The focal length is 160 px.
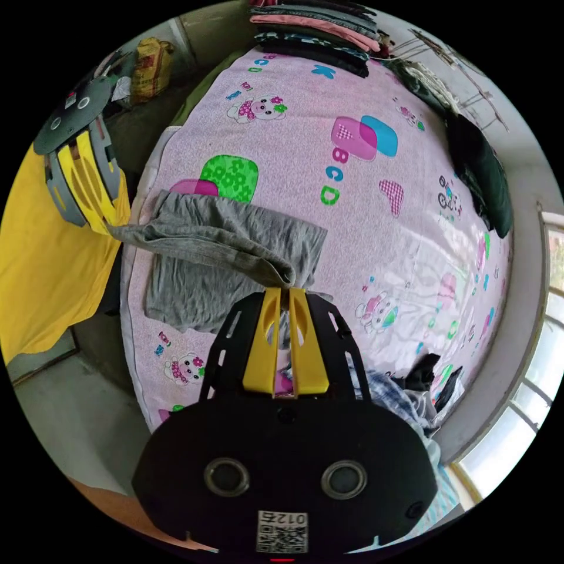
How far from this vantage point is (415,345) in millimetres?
436

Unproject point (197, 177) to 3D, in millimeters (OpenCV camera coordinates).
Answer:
(-178, -234, 279)

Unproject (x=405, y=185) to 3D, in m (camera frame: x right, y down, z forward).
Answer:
(0.336, -0.274, 0.321)

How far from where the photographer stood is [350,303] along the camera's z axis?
370 millimetres

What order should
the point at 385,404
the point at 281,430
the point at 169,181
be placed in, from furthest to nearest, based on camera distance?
1. the point at 385,404
2. the point at 169,181
3. the point at 281,430

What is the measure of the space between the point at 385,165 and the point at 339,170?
0.150 meters

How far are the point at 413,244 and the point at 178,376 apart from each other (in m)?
0.755

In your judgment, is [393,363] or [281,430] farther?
[393,363]

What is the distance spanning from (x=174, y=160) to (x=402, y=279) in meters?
0.632

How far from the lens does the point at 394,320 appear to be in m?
0.399

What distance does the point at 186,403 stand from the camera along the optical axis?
1.333 ft

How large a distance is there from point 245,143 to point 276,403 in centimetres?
41.8

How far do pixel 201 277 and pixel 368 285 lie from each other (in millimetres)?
377

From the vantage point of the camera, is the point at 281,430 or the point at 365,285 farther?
the point at 365,285

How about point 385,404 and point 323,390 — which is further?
point 385,404

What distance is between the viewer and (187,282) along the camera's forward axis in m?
0.321

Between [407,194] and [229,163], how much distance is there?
0.452 metres

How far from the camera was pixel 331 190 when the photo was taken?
0.310 m

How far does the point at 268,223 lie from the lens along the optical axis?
1.013ft

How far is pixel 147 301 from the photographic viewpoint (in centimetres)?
31.2

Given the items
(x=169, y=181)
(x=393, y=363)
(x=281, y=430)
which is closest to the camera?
(x=281, y=430)

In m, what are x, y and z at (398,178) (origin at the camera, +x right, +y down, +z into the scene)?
(0.311, -0.287, 0.316)

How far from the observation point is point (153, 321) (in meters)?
0.336
